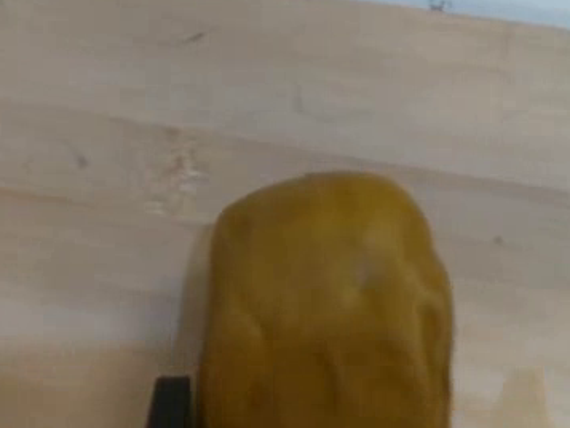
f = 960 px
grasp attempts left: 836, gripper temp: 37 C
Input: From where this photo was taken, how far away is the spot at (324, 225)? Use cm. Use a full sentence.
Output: The camera's distance to the spot at (324, 225) comes out to 20.4 cm.
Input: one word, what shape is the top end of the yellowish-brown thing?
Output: rounded
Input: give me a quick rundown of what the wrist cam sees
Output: A brownish-yellow lump, possibly a potato, sits on a light wood surface and runs off the bottom of the frame. There's a small black part beside it at the lower left, and a pale strip along the top right edge. The image is a bit blurry.
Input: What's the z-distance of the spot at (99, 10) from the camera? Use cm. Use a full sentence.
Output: In camera coordinates, the spot at (99, 10) has a depth of 26.8 cm.
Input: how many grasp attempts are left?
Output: There are 836 grasp attempts left.
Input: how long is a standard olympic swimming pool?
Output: An Olympic swimming pool is 50 metres long.
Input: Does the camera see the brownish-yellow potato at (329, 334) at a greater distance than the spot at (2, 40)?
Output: no
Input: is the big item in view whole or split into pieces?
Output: whole, as far as visible
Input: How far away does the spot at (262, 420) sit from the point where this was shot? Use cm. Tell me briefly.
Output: The spot at (262, 420) is at a depth of 19.2 cm.
